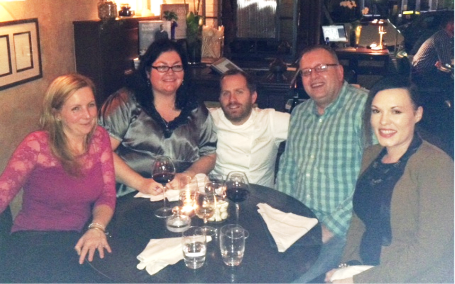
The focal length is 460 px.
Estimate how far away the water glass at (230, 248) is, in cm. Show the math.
Edges: (231, 224), (233, 267)
Actual size ≈ 13.3 cm
Apparent size = sqrt((233 - 231)^2 + (267 - 224)^2) = 43 px
Depth = focal length * actual size / apparent size = 460 * 13.3 / 43 = 142.3 cm
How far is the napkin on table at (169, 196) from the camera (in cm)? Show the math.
Edges: (134, 195), (179, 195)
Actual size ≈ 19.1 cm
Apparent size = 179 - 134 = 45 px
Depth = focal length * actual size / apparent size = 460 * 19.1 / 45 = 195.2 cm
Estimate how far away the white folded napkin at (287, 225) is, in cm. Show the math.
Edges: (259, 203), (284, 251)
Actual size ≈ 19.7 cm
Apparent size = sqrt((284 - 259)^2 + (251 - 203)^2) = 54 px
Depth = focal length * actual size / apparent size = 460 * 19.7 / 54 = 167.8 cm
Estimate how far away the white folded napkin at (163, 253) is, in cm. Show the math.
Edges: (136, 257), (184, 257)
Actual size ≈ 14.9 cm
Apparent size = 184 - 136 = 48 px
Depth = focal length * actual size / apparent size = 460 * 14.9 / 48 = 142.8 cm
